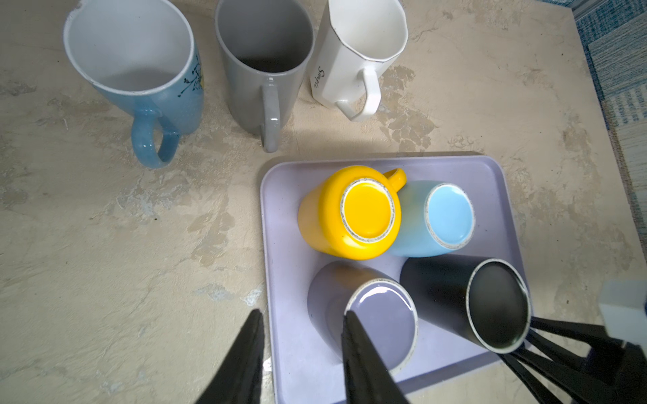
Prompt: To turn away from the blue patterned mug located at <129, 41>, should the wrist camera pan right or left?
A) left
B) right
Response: B)

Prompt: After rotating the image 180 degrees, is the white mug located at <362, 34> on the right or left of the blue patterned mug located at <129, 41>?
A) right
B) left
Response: B)

